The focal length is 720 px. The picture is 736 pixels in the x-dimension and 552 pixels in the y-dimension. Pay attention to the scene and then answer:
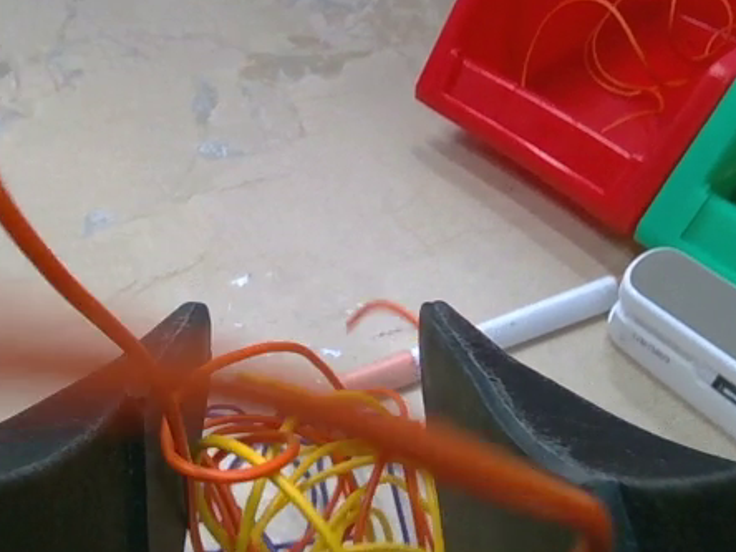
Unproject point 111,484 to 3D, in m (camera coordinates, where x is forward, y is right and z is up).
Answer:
(0.078, -0.028, -0.023)

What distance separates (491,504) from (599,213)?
0.22m

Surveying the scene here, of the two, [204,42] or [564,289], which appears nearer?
[564,289]

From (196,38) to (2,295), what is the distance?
0.20m

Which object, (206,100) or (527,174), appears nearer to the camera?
(527,174)

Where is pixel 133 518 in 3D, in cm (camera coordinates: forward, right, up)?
(8.7, -2.9, -2.9)

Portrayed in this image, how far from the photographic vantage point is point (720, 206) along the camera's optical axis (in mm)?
263

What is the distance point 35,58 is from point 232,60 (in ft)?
0.42

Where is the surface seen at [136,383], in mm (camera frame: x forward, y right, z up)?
(97, -32, -15)

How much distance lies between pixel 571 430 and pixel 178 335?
0.06 m

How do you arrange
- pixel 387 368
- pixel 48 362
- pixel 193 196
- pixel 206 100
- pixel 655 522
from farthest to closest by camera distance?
pixel 206 100 → pixel 193 196 → pixel 48 362 → pixel 387 368 → pixel 655 522

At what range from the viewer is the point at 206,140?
0.37 m

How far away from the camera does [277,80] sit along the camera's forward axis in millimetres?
395

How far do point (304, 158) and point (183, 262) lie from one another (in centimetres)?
8.2

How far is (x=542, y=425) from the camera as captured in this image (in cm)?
8.5

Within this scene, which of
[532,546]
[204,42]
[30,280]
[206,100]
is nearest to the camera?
[532,546]

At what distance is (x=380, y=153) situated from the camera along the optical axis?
0.36m

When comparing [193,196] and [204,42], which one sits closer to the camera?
[193,196]

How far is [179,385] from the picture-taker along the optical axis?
0.11 meters

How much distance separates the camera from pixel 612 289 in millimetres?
288

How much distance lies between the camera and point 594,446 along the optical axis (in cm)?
7.7

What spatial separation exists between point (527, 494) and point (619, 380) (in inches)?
8.64

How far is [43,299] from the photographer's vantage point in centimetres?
31.3
